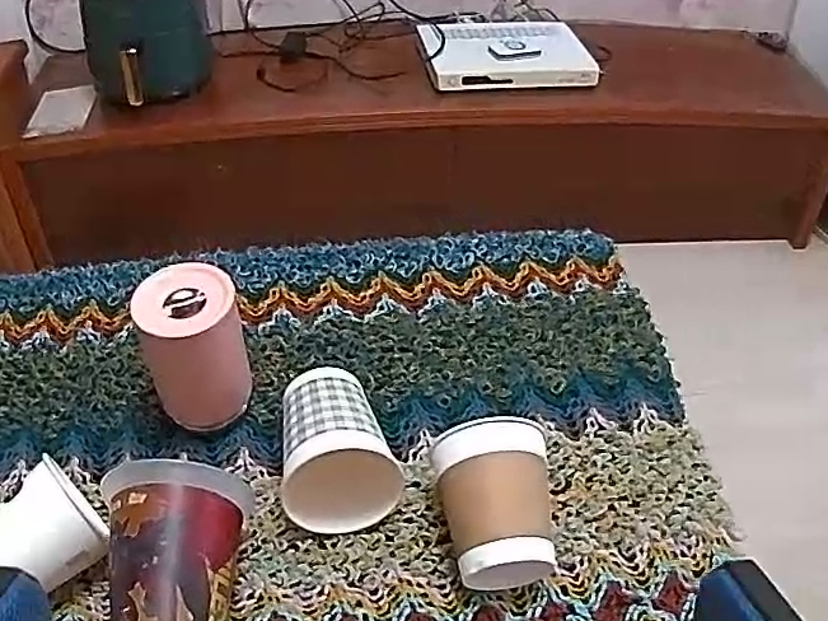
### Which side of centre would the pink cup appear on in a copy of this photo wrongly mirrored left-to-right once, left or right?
right

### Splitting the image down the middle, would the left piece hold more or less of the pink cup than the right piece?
more

